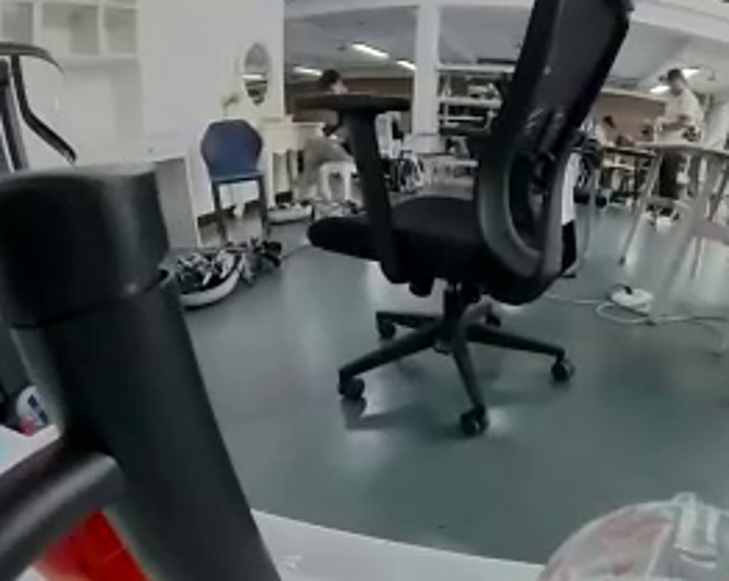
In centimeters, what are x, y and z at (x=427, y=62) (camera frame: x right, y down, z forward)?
(64.2, -298.4, 545.2)

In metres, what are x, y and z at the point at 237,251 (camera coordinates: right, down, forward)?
(-0.612, -0.196, 2.183)

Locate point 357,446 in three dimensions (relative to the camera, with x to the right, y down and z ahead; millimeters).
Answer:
(-30, 364, 977)

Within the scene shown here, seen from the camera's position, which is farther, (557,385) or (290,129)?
(290,129)

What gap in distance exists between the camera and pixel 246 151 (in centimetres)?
332.0

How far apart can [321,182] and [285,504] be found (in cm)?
374.4

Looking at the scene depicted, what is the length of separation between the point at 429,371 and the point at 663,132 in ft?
13.404

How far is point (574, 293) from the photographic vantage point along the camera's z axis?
71.86 inches

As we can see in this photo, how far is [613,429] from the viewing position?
2.949 ft

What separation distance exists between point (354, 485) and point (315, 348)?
26.22 inches

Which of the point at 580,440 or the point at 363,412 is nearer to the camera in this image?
the point at 580,440

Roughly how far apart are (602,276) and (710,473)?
5.136 feet

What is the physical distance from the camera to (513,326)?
4.942 ft

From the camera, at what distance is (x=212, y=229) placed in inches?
137.62

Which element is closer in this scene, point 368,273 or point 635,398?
point 635,398

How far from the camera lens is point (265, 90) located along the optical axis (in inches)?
173.99

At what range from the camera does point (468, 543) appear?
0.662 metres

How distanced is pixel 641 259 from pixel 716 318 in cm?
97.3

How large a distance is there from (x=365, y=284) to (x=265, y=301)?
447mm

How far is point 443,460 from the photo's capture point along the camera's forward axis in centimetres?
88.7

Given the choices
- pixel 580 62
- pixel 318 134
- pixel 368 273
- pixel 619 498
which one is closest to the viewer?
pixel 619 498

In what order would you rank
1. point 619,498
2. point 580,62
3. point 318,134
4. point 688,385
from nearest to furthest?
point 619,498, point 580,62, point 688,385, point 318,134

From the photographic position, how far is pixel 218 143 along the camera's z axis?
3266 millimetres
